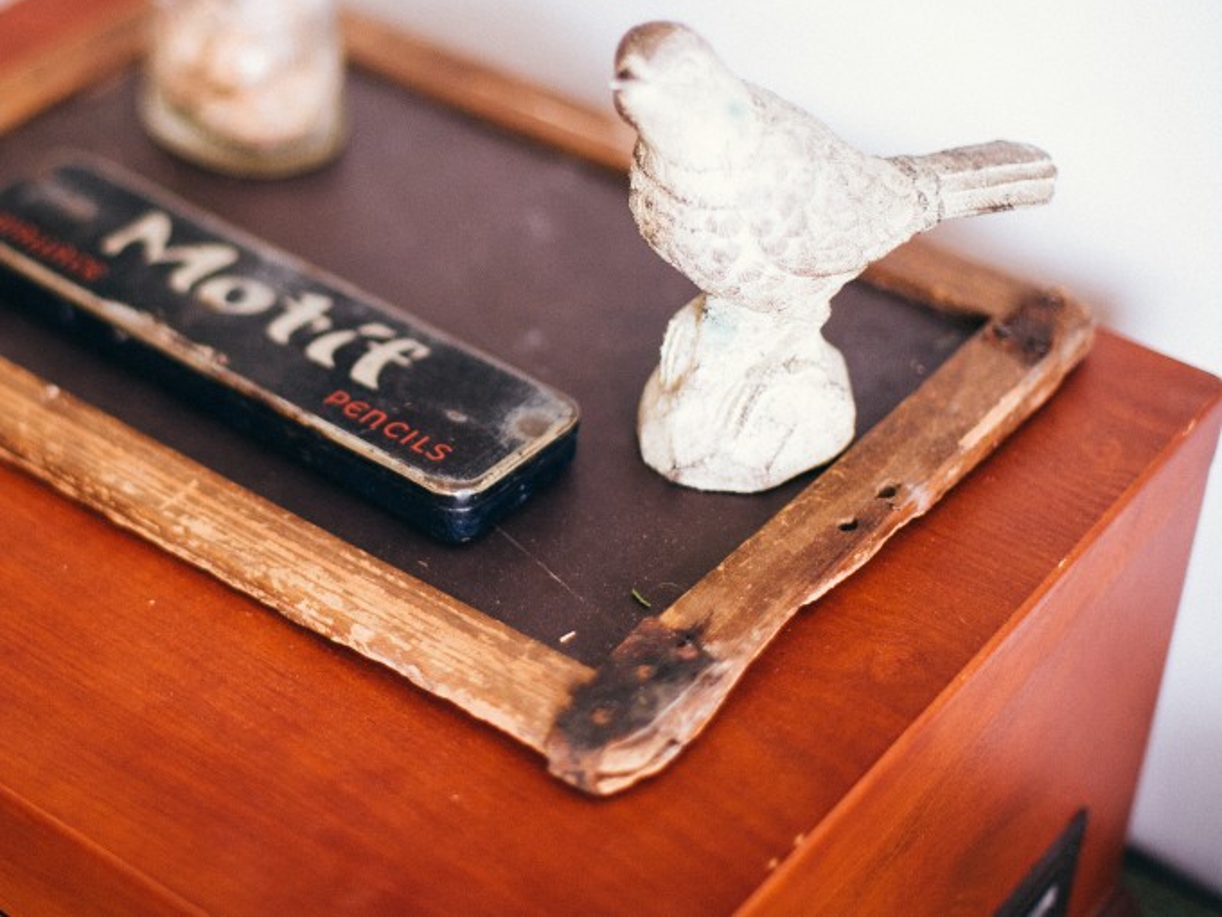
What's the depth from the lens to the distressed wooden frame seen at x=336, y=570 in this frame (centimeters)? 68.4 cm.
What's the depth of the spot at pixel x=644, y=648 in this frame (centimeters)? 66.0 cm.
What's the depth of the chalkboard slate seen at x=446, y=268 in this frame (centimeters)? 79.2 cm.
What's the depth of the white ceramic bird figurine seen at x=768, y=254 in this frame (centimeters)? 66.6 cm.
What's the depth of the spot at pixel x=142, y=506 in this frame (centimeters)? 70.6 cm.
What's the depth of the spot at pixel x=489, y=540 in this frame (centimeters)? 69.8 cm.
